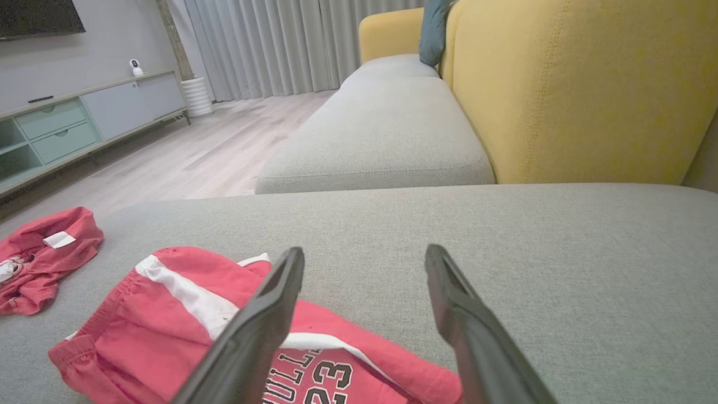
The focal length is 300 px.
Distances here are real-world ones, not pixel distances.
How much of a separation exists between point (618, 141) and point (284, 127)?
7.666 ft

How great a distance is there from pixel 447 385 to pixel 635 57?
55.0 cm

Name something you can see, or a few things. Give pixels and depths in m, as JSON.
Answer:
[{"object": "low grey-and-green sideboard", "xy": [59, 127], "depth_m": 1.893}]

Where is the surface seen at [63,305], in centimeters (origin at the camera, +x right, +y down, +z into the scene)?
(-35.1, 12.2, 33.4)

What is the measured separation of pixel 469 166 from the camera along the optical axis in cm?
65.4

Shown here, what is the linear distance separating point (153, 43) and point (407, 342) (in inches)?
156.21

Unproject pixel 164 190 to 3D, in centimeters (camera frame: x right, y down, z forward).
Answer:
(-106.0, -6.5, 164.1)

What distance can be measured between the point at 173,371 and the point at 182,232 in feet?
0.890

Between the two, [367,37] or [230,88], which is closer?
[367,37]

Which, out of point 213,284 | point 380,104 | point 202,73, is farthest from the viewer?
point 202,73

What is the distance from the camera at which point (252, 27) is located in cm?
365.3

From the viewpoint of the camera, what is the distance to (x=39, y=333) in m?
0.301

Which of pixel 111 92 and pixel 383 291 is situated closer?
pixel 383 291

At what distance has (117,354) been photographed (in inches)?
9.20

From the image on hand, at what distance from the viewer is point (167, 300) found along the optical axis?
258mm

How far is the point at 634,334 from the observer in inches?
8.57

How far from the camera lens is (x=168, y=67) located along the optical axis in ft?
10.760

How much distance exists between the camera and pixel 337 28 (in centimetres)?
356.9
